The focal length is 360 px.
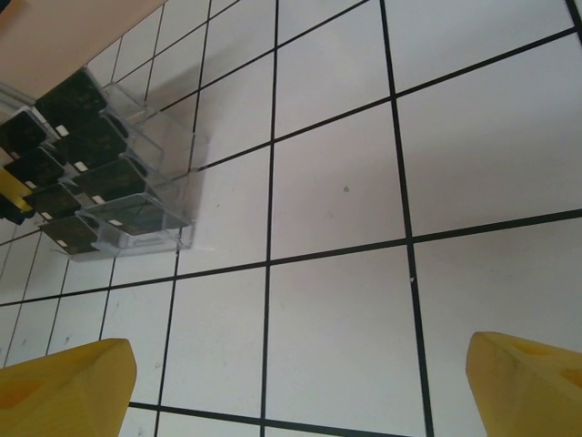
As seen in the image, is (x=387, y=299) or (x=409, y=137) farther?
(x=409, y=137)

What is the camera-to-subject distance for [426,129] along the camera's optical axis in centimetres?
21.8

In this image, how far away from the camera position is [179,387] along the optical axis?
0.872 feet

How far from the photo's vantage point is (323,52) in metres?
0.289

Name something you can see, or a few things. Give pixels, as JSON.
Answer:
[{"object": "clear plastic rack", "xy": [177, 196]}]

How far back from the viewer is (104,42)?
60.7 cm

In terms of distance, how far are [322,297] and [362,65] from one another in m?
0.170

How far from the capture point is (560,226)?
16.5 centimetres

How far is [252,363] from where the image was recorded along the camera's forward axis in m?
0.237

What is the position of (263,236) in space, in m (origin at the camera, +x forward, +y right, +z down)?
(0.265, -0.020, 0.010)

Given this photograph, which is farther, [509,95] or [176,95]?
[176,95]

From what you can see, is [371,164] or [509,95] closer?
[509,95]

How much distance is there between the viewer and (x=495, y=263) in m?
0.175

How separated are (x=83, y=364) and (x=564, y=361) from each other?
9.9cm

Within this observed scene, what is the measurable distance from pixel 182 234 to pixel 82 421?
0.254m

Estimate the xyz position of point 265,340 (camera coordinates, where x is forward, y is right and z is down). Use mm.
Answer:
(237, -17, 78)

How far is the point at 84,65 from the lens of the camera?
2.132 feet

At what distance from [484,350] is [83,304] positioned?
15.72 inches
